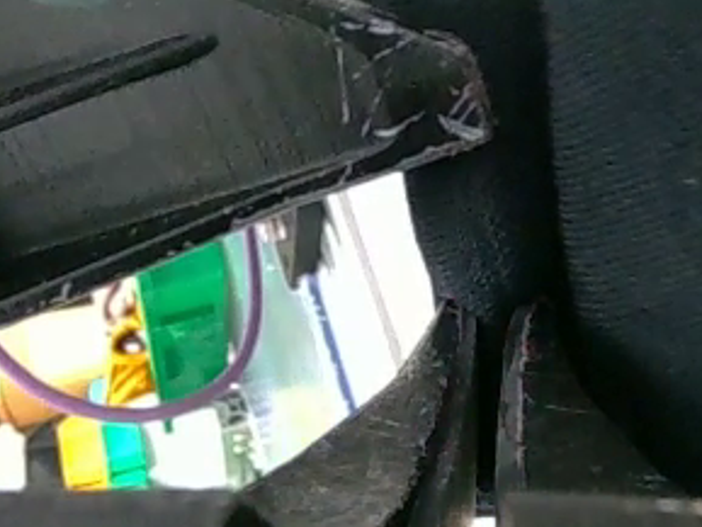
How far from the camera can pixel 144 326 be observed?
706 mm

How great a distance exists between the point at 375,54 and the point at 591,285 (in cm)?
4.1

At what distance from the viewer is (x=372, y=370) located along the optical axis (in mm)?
335

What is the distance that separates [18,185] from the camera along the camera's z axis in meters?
0.133

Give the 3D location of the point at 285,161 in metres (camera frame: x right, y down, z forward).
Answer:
(-0.008, -0.013, 0.124)

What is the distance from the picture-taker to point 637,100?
108 millimetres

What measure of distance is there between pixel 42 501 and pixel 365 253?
0.896 ft

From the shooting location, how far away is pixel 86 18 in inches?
4.74

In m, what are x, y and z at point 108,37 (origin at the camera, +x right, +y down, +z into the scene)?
(-0.029, -0.027, 0.121)

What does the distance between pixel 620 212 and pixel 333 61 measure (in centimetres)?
4.0

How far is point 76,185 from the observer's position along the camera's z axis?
0.432 ft

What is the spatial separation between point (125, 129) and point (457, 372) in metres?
0.053

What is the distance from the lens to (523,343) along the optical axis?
116 mm

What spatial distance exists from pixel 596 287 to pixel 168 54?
61 millimetres

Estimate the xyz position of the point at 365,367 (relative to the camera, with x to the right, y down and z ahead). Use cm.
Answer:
(0.6, 3.6, 34.2)

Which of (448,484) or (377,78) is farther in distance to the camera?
(377,78)

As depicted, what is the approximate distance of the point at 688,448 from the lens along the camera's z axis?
0.112 metres

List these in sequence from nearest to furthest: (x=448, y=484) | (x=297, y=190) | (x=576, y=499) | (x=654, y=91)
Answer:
(x=576, y=499) < (x=448, y=484) < (x=654, y=91) < (x=297, y=190)

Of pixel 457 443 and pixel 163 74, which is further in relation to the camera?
pixel 163 74

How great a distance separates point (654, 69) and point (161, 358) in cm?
64.3

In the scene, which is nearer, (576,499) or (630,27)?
(576,499)

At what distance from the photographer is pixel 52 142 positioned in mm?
130

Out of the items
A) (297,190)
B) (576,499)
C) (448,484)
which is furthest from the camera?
(297,190)
